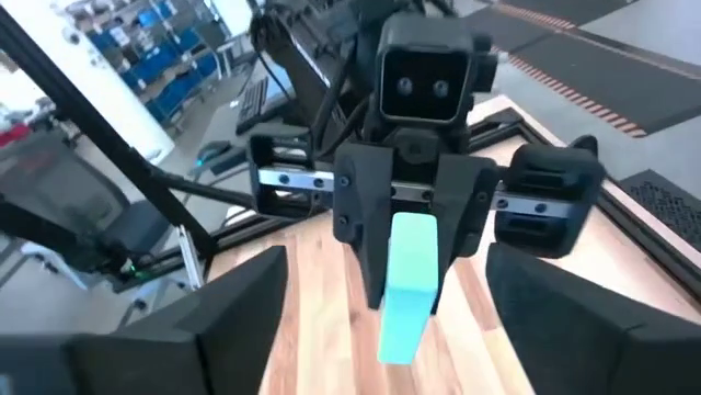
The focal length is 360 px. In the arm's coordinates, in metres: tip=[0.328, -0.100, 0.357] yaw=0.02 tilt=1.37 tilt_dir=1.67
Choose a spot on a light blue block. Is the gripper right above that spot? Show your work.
Light blue block: pixel (412, 257)
Going straight down, the gripper lands at: (402, 291)
Offset right in the image ≈ 0.006 m
Offset up in the image ≈ 0.012 m
Image right, in the arm's axes = (cos(yaw), sin(yaw)) = (cos(0.02), sin(0.02)) = (1.000, 0.020)
Image up, in the arm's axes = (-sin(yaw), cos(yaw)) = (-0.020, 1.000)
Move = offset right × image right + offset up × image up = 0.006 × (1.000, 0.020) + 0.012 × (-0.020, 1.000) = (0.006, 0.012) m
New position = tip + move = (0.328, -0.100) + (0.006, 0.012) = (0.334, -0.088) m
Length of the move = √(0.006² + 0.012²) = 0.013 m
Lined up (within 0.02 m)? 0.013 < 0.02, so yes
